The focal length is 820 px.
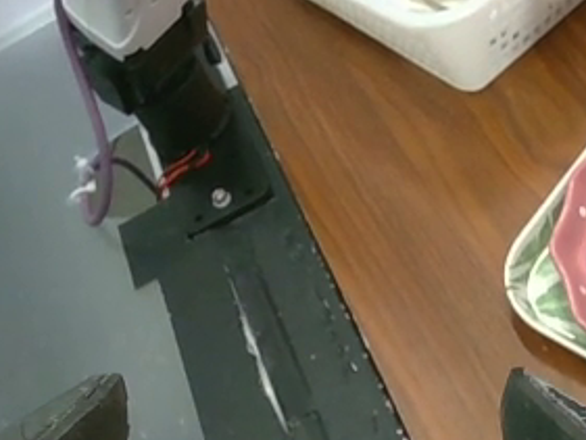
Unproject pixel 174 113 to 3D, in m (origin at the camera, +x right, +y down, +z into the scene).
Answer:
(-0.084, -0.075, 0.596)

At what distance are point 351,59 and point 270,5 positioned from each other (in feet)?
0.386

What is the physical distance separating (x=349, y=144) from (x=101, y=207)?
0.194 m

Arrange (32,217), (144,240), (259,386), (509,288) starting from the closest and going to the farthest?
(509,288), (259,386), (144,240), (32,217)

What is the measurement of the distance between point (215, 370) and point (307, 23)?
313mm

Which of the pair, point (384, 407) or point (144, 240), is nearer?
point (384, 407)

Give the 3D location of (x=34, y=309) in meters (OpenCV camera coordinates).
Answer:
(-0.189, 0.066, 0.604)

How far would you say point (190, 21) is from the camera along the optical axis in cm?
54.6

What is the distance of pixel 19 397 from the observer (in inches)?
22.02

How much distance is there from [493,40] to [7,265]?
15.65 inches

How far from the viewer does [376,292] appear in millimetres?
508

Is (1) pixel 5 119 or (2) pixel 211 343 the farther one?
(1) pixel 5 119

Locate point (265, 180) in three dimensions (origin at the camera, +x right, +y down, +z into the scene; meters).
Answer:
(-0.019, -0.027, 0.589)

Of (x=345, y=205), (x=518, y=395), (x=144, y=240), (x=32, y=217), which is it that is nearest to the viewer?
(x=518, y=395)

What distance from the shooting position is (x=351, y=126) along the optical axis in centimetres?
59.9

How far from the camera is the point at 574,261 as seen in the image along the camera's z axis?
447mm

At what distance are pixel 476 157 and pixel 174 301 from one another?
0.224m

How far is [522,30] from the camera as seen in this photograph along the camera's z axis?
1.794 feet

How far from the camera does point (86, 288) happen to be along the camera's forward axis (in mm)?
595

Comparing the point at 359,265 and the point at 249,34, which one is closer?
the point at 359,265

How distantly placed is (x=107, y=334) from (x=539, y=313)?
28.9 centimetres

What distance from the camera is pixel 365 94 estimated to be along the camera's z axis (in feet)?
2.008

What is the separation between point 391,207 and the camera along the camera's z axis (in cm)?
54.2
